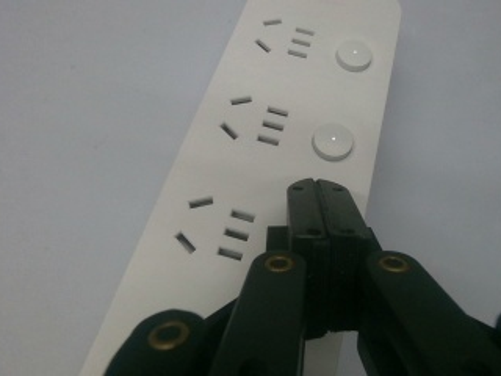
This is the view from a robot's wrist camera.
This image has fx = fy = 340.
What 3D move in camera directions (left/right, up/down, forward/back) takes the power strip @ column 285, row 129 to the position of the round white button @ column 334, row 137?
17 millimetres to the right; 3 millimetres down; 3 millimetres back.

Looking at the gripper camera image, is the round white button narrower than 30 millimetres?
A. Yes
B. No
A

